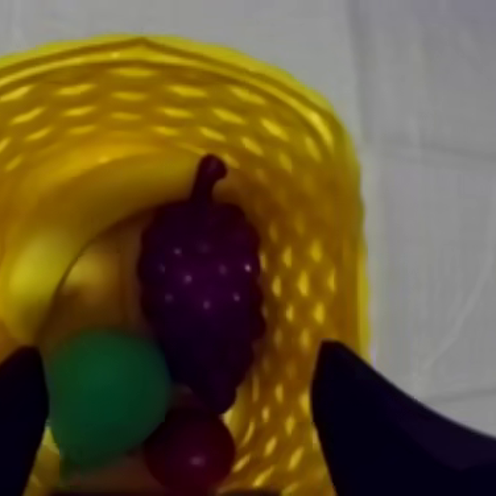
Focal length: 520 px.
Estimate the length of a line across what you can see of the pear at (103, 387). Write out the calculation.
Actual span: about 5.6 cm
Endpoints: (82, 333), (128, 448)
Apparent span = sqrt((128 - 82)^2 + (448 - 333)^2) = 124 px
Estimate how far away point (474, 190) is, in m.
0.32
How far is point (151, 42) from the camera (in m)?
0.18
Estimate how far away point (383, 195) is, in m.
0.31
